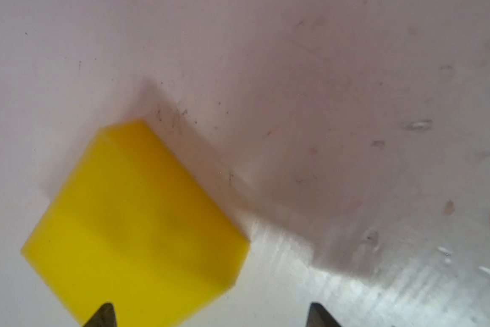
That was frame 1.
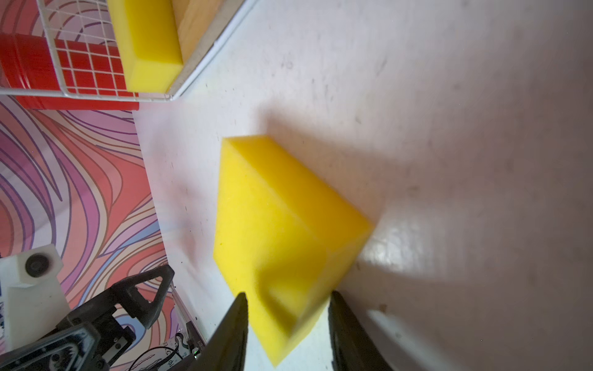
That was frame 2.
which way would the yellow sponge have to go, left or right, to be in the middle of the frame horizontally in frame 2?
right
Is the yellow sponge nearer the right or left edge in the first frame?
left
